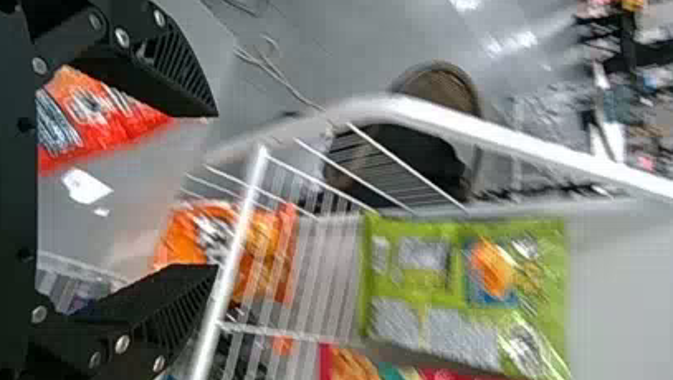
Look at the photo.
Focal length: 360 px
What is the depth value of the surface at (624,289)? No need to be exact. 1 ft
Taking depth into account, what's the distance between the surface at (453,53) and the surface at (624,289)? No need to be exact. 4 ft
Estimate how far from the lens the surface at (276,61) is. No need to be exact. 5 ft
